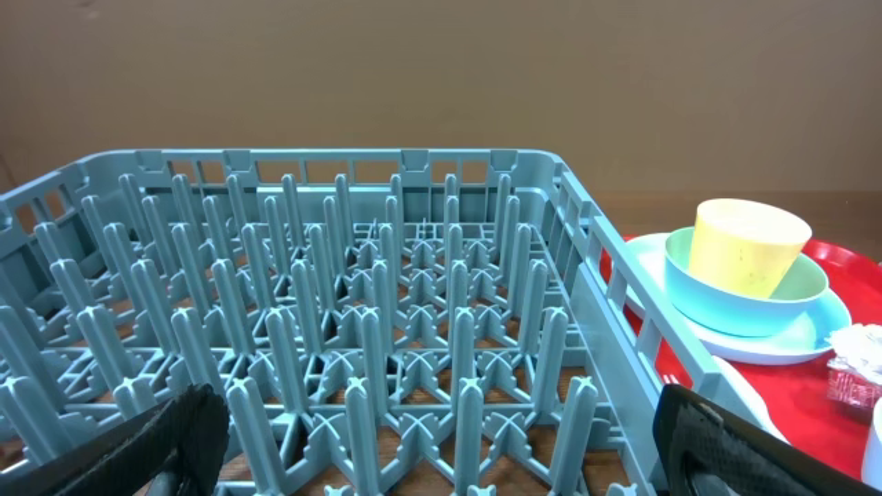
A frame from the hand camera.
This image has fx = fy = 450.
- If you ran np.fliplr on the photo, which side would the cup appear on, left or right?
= left
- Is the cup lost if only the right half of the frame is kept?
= no
